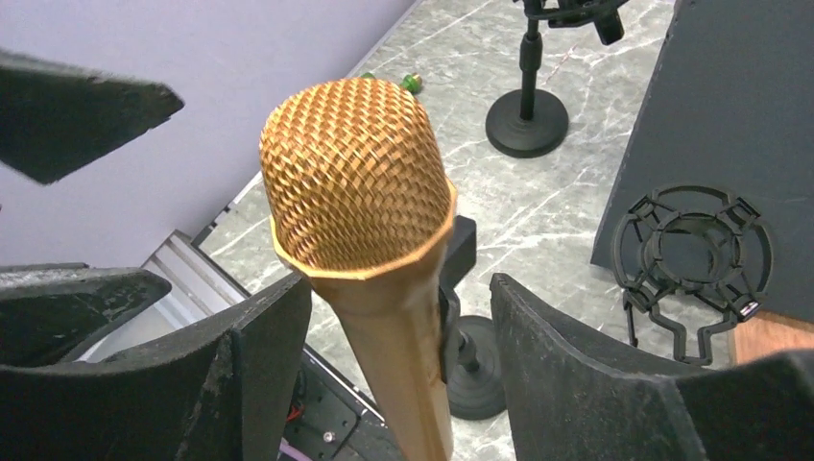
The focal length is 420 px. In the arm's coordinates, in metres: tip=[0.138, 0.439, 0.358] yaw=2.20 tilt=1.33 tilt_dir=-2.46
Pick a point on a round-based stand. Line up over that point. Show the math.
Round-based stand: at (476, 394)
Spot straight below the gripper: (398, 280)
Error right in the picture ≈ -0.007 m (as if seen from straight overhead; perspective puts the point's pixel right of the landing spot)
Error up in the picture ≈ -0.012 m
Picture right, in the arm's axes = (cos(yaw), sin(yaw)) = (cos(2.20), sin(2.20)) = (-0.589, 0.808)
Picture up, in the arm's axes = (-sin(yaw), cos(yaw)) = (-0.808, -0.589)
Move = error right × picture right + error up × picture up = -0.007 × (-0.589, 0.808) + (-0.012) × (-0.808, -0.589) = (0.014, 0.001) m
Goal = tip + move = (0.138, 0.439) + (0.014, 0.001) = (0.152, 0.440) m
Length of the move = √(0.014² + 0.001²) = 0.014 m
Lined up already (within 0.02 m)? 0.014 < 0.02, so yes
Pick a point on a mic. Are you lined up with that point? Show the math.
Mic: at (360, 189)
Spot straight below the gripper: (398, 280)
Error right in the picture ≈ 0.010 m (as if seen from straight overhead; perspective puts the point's pixel left of the landing spot)
Error up in the picture ≈ -0.002 m
Picture right, in the arm's axes = (cos(yaw), sin(yaw)) = (cos(2.20), sin(2.20)) = (-0.589, 0.808)
Picture up, in the arm's axes = (-sin(yaw), cos(yaw)) = (-0.808, -0.589)
Move = error right × picture right + error up × picture up = 0.010 × (-0.589, 0.808) + (-0.002) × (-0.808, -0.589) = (-0.004, 0.009) m
Goal = tip + move = (0.138, 0.439) + (-0.004, 0.009) = (0.134, 0.448) m
Length of the move = √((-0.004)² + 0.009²) = 0.010 m
Lined up (within 0.02 m)? 0.010 < 0.02, so yes
